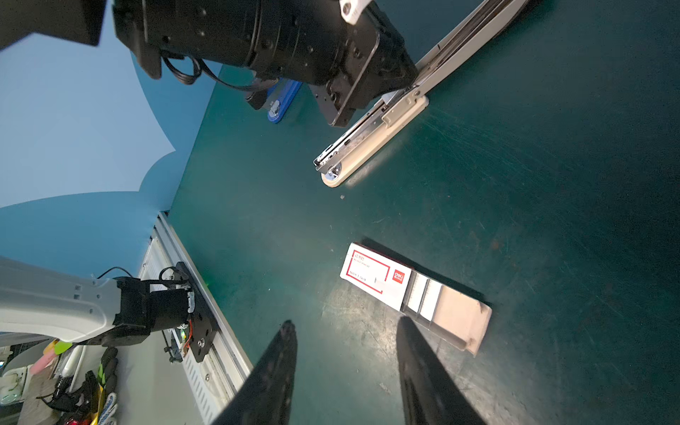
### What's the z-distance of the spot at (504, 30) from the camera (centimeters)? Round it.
About 22 cm from the camera.

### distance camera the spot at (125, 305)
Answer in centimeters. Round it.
About 35 cm.

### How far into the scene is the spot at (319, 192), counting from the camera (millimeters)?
Close to 325 mm.

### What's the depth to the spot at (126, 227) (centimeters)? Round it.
Its depth is about 62 cm.

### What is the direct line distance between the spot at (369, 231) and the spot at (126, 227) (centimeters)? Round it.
approx 69 cm

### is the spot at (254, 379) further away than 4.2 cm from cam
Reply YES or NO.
YES

